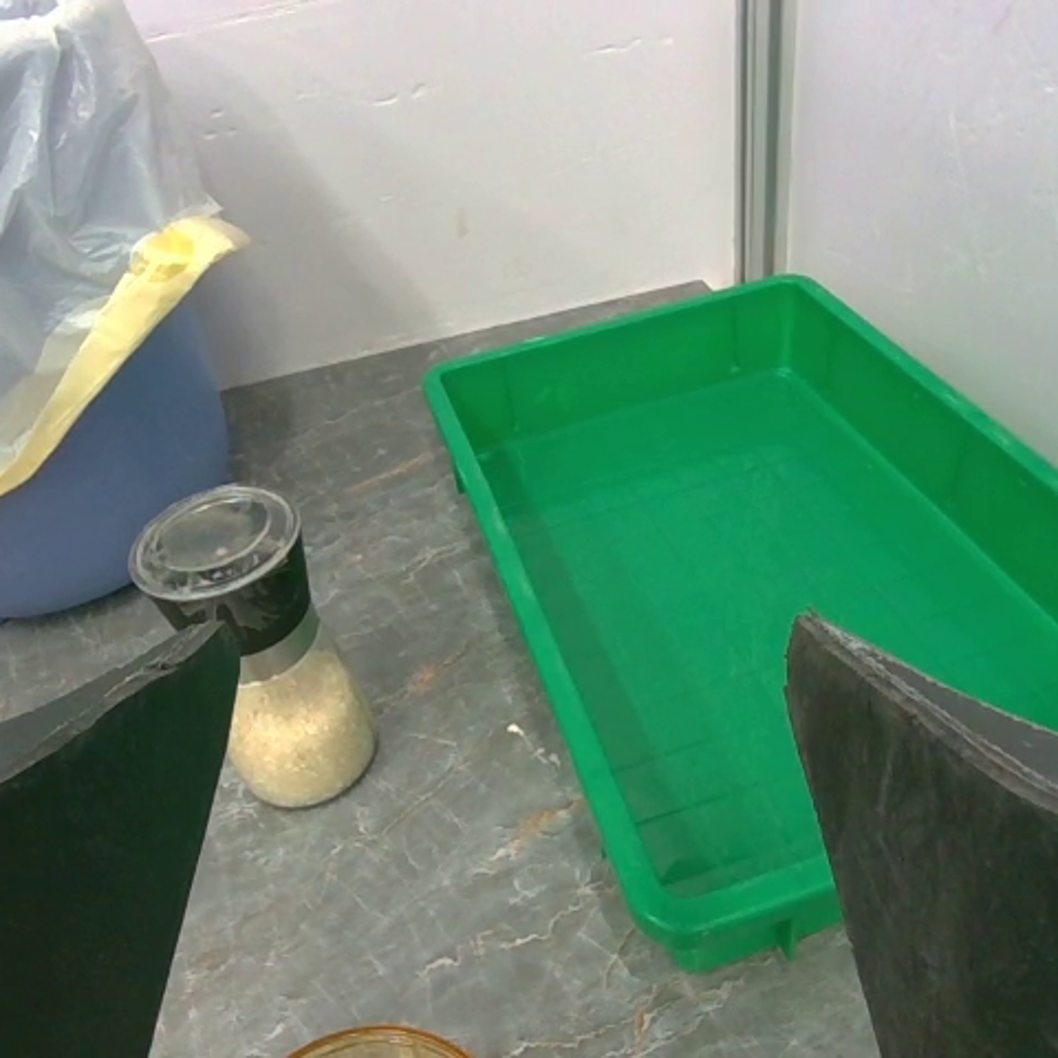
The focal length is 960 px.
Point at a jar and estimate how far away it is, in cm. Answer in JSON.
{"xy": [219, 556], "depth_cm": 33.7}
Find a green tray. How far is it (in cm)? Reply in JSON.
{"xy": [730, 472], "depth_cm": 54.3}
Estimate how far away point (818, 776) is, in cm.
13.4
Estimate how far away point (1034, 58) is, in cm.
40.8
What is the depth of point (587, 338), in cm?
57.2
